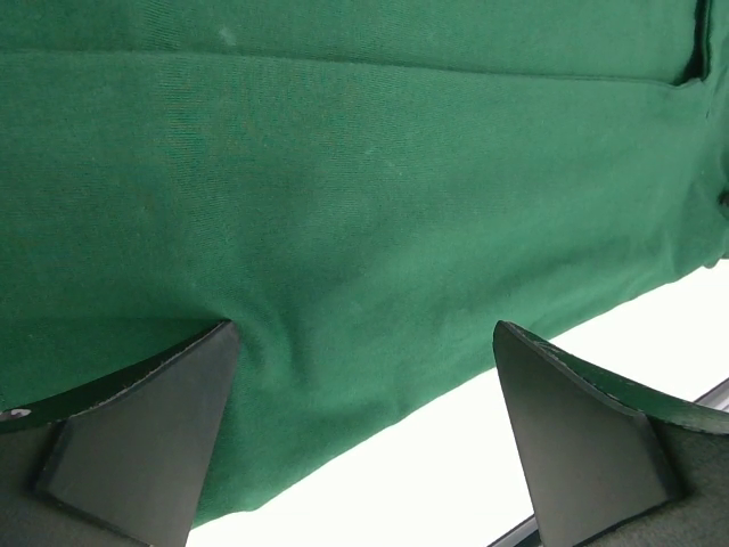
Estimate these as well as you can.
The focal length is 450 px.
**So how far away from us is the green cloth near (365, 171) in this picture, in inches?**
6.2 in from the camera.

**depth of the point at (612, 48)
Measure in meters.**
I'd estimate 0.222 m.

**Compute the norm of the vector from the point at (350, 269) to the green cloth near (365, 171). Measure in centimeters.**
Just about 3.6 cm.

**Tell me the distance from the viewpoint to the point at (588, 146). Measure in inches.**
The camera is 9.1 in from the point at (588, 146).

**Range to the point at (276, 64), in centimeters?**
13.4 cm or so.

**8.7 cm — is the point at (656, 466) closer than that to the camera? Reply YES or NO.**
YES

